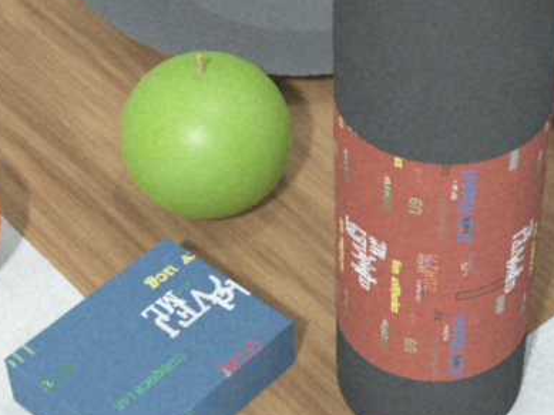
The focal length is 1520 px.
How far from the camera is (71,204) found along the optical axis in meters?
0.702

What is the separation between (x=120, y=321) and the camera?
615 mm

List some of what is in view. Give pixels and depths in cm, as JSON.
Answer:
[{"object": "bottle", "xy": [443, 104], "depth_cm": 47.5}]

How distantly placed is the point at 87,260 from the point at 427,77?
25.3 centimetres

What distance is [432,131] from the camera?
48.4 centimetres

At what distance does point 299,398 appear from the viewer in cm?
61.8

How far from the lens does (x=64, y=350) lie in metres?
0.605

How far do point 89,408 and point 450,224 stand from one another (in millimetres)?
163

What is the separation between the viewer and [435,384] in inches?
22.50

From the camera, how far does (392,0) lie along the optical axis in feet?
1.529

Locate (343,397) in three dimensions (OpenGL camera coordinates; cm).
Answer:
(2.7, -7.6, -61.5)

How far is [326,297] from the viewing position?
2.152 ft

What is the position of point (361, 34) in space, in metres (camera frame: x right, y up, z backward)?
(0.026, 0.054, -0.477)
